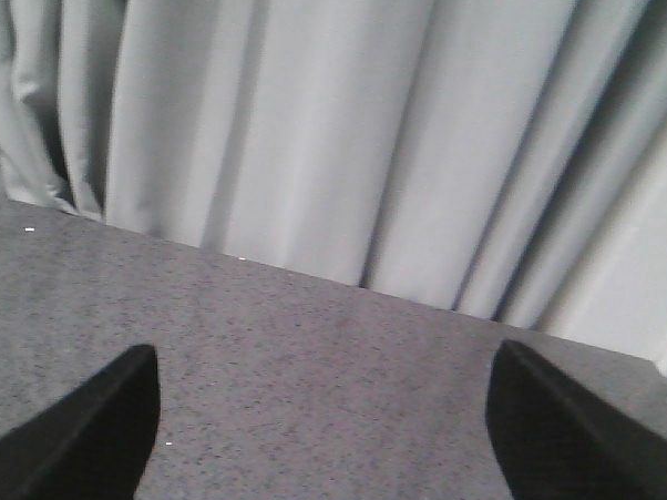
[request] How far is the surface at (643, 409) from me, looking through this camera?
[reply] 553 mm
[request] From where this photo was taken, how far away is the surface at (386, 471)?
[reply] 414 mm
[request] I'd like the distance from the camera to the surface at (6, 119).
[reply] 546 mm
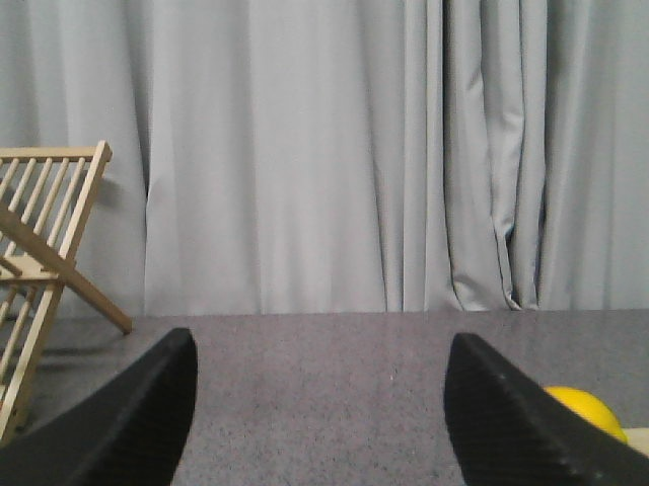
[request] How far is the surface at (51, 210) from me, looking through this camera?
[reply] 633 mm
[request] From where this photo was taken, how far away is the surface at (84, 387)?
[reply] 589 mm
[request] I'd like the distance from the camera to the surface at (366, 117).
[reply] 739 mm
